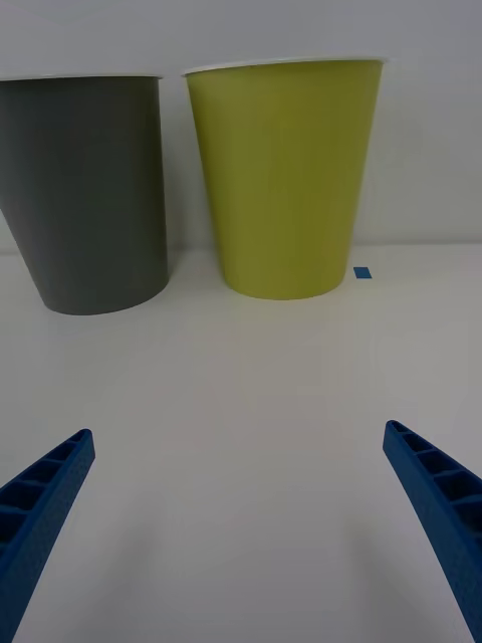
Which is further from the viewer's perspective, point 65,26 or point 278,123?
point 65,26

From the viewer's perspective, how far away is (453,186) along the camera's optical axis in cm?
54.6

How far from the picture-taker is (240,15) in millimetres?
452

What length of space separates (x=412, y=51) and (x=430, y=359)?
37.8cm

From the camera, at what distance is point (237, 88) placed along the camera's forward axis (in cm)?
33.9

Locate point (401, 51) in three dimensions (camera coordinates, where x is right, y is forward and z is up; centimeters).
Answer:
(19.3, 46.5, 32.3)

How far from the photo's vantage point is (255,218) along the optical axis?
1.330 feet

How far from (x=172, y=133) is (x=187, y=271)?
186 mm

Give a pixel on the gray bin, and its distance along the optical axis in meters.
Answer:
[90,201], 0.379 meters

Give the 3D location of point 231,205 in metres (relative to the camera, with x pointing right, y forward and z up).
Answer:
(-0.008, 0.412, 0.122)

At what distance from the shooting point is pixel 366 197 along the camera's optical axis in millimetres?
560

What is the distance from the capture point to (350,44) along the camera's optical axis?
463 mm

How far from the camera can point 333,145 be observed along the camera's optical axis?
0.37m

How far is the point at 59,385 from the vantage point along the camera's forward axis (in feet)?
1.09

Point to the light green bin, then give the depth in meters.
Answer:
(286, 181), 0.379 meters

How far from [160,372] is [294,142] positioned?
0.24m

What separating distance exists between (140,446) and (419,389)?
21.5 centimetres

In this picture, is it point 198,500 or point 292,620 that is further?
point 198,500

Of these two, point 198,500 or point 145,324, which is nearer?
point 198,500
